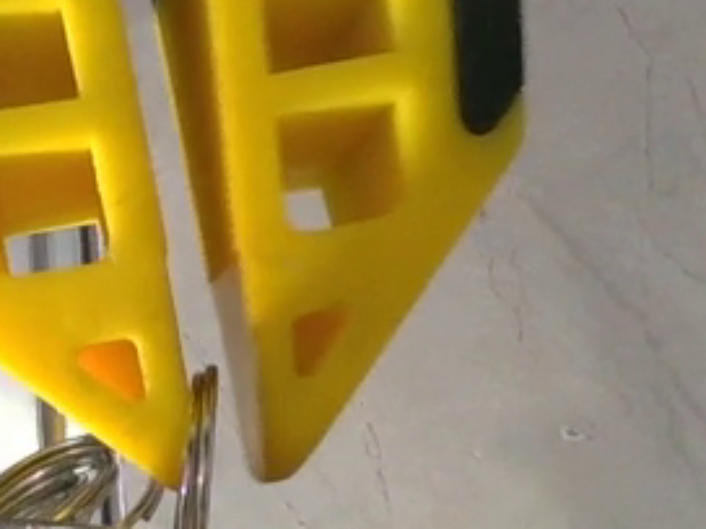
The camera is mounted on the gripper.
depth of pixel x=621, y=229
Use inches.
16.4 inches.

Depth to pixel x=442, y=416, please. Use inches.
15.1 inches.

I want to know how far pixel x=118, y=429 is from the camera. Use inches.
3.3 inches.

Estimate the camera's range to pixel x=292, y=112. Use inches.
3.2 inches.

I want to know how far pixel x=471, y=130 is from pixel x=292, y=112. Use inches.
0.6 inches.

Would you say pixel x=97, y=411 sits under 6.7 inches away from the camera? Yes or no?
Yes.

Pixel x=621, y=229 is how far from pixel x=271, y=387 (inches)?
13.7 inches.

From this vantage point, how far off is pixel x=271, y=387 (inches)?
3.4 inches.

